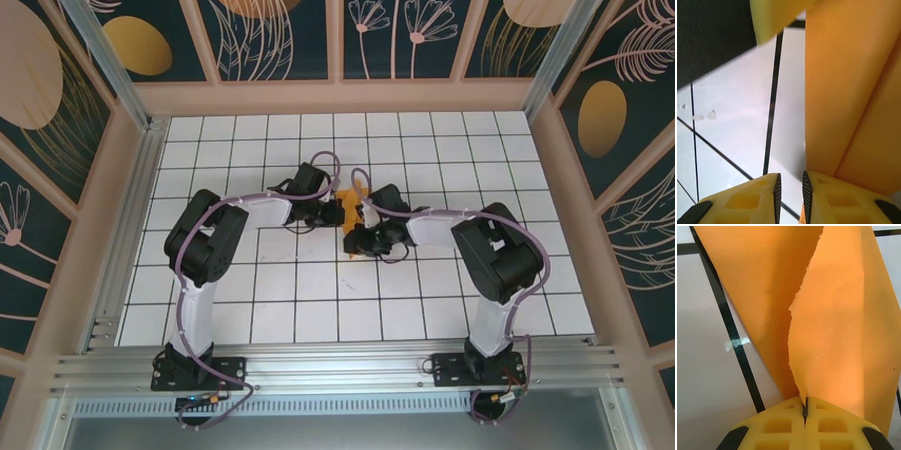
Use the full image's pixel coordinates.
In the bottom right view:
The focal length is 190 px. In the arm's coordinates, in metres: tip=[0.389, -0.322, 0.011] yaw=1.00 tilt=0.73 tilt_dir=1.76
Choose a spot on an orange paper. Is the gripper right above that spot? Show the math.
Orange paper: pixel (840, 319)
Where the gripper would land: (802, 404)
Gap right in the image ≈ 0.017 m
Gap up in the image ≈ 0.045 m
Image right, in the arm's axes = (cos(yaw), sin(yaw)) = (cos(1.00), sin(1.00)) = (0.540, 0.841)
Image up, in the arm's axes = (-sin(yaw), cos(yaw)) = (-0.841, 0.540)
Move = gap right * image right + gap up * image up = 0.017 * (0.540, 0.841) + 0.045 * (-0.841, 0.540) = (-0.029, 0.039) m
New position = tip + move = (0.389, -0.322) + (-0.029, 0.039) = (0.360, -0.283) m
Distance to move = sqrt((-0.029)^2 + 0.039^2) = 0.049 m
Lined up (within 0.02 m)? 0.049 >= 0.02, so no
